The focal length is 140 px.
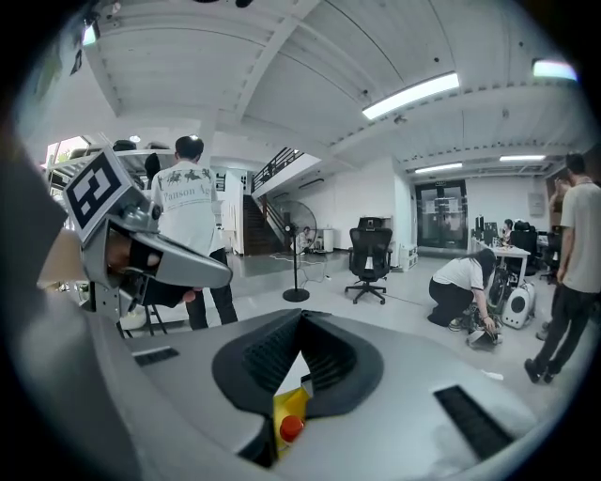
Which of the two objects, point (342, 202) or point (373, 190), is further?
point (342, 202)

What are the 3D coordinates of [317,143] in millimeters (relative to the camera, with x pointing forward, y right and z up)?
(2701, 349, 2015)

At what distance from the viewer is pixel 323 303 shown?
1867mm

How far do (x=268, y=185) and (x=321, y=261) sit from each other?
4027 mm

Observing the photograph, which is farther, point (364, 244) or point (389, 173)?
point (389, 173)

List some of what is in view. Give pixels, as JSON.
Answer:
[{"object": "red cap", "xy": [291, 427]}]

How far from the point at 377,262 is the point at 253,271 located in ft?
6.851

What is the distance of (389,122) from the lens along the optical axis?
1.733 metres

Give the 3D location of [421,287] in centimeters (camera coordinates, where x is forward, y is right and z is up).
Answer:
(198.3, 211.3, -89.8)

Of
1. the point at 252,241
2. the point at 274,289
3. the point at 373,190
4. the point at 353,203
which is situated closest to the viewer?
the point at 274,289

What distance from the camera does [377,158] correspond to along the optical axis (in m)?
3.210

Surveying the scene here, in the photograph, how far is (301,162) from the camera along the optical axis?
369.4 cm

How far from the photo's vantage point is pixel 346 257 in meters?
3.531

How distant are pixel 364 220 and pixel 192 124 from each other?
2.828 m

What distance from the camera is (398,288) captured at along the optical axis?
2.100 metres

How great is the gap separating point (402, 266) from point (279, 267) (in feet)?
9.864

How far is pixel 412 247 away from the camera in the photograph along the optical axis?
3133 mm

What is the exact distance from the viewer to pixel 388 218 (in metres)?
3.151
